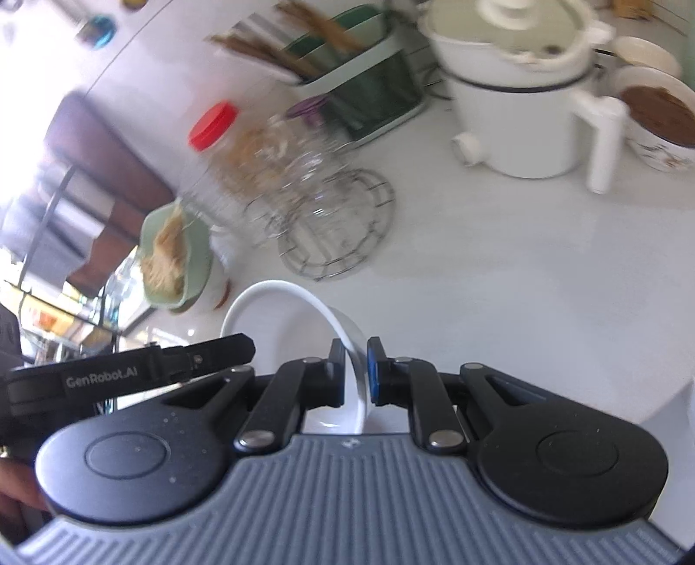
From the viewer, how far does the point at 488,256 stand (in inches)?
11.91

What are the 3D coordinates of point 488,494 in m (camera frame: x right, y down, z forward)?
(0.023, 0.038, 0.040)

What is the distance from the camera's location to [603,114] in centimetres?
17.5

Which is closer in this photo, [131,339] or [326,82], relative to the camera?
[326,82]

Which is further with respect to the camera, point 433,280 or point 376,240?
point 376,240

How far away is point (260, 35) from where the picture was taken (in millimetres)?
310

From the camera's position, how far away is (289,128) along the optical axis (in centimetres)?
35.5

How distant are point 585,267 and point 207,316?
50.1 centimetres

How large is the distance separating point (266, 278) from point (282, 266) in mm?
30

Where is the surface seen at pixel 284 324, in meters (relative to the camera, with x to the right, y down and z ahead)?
(-0.040, 0.032, 0.180)

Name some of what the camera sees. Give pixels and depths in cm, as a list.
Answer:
- white pot (521, 109): 22.8 cm
- white counter (499, 295): 28.1 cm
- red-capped jar (213, 160): 40.7 cm
- white bowl (277, 313): 17.6 cm

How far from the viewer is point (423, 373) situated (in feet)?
0.292

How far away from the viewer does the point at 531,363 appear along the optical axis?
0.789 ft

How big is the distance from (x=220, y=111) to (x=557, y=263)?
1.518ft

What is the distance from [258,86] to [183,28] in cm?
15.7

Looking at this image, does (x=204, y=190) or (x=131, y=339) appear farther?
(x=131, y=339)

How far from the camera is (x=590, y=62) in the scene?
17.8 centimetres

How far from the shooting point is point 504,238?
301mm
